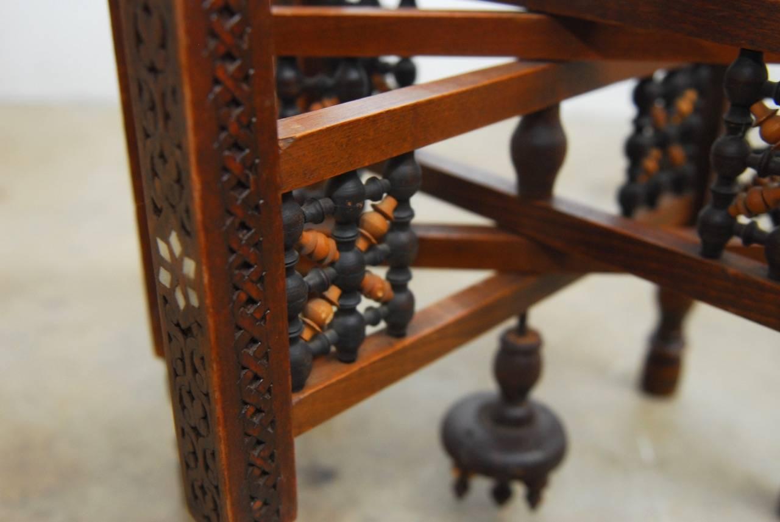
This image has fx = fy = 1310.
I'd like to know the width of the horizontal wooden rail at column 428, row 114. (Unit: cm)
3.4 cm
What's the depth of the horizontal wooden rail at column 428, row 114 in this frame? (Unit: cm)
77.4 cm
